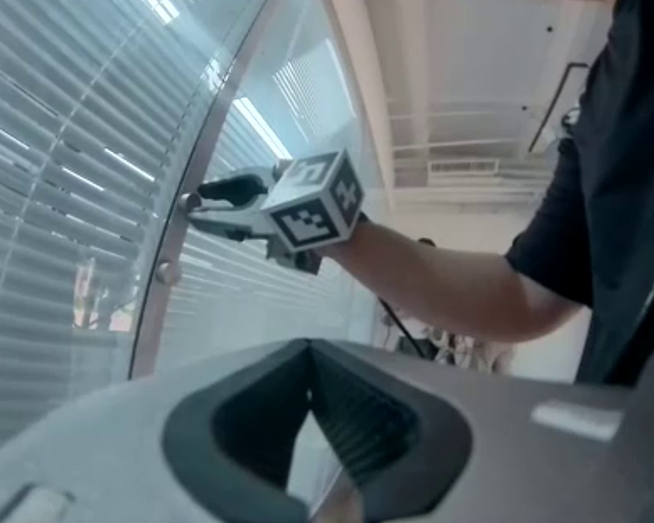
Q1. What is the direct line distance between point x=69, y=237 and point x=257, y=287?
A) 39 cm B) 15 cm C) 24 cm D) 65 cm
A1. A)

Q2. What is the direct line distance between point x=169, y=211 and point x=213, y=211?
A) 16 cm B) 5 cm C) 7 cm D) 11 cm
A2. D)

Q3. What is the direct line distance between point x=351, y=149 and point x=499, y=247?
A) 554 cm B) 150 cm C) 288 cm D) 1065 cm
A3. C)

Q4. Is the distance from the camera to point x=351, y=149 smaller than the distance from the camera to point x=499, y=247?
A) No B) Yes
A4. B)

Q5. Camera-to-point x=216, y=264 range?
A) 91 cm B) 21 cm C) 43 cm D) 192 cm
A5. C)

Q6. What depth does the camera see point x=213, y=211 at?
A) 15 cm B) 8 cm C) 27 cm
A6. C)

